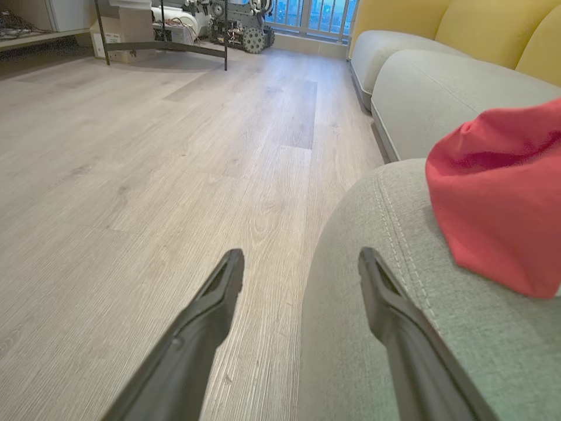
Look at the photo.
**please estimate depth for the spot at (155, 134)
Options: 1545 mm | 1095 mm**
1095 mm

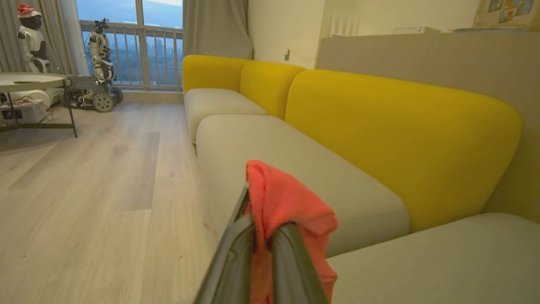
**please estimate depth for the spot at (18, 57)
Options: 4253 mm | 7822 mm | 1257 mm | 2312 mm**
2312 mm

